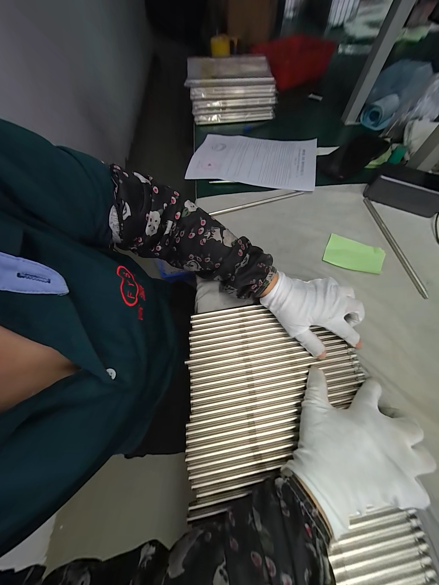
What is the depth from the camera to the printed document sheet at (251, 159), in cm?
45.8
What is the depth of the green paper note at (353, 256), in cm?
32.6
